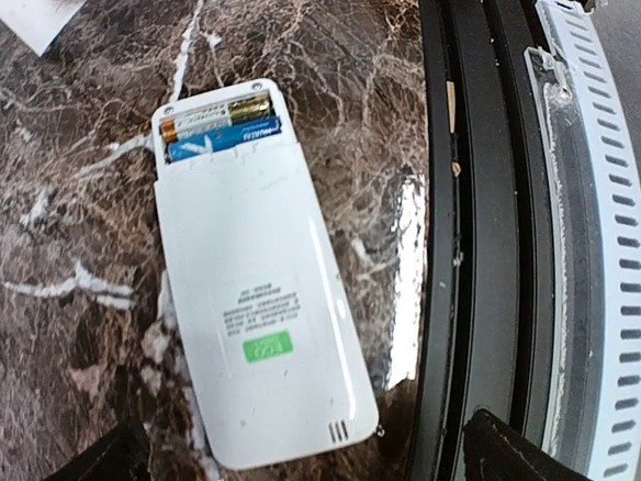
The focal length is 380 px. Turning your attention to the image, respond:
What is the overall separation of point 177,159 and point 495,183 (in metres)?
0.128

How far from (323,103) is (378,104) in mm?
24

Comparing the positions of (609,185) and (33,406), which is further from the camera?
(609,185)

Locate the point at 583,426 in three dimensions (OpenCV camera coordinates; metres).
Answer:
(0.114, 0.079, 0.121)

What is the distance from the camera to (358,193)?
0.143m

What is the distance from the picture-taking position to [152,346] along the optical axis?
0.412 ft

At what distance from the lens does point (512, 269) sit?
138mm

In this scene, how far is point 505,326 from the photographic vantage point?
133 mm

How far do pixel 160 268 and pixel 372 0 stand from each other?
0.168m

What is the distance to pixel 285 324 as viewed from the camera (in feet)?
0.372

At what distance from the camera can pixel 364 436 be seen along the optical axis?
0.350ft

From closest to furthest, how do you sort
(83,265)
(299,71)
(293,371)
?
(293,371), (83,265), (299,71)

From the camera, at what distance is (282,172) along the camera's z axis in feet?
0.416

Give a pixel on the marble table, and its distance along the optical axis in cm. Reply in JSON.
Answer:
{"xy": [56, 250], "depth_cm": 13.2}

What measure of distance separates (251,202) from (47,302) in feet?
0.322

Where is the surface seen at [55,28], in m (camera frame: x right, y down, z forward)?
(-0.100, -0.082, 0.103)

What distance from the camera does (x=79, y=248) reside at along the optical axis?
5.22 inches
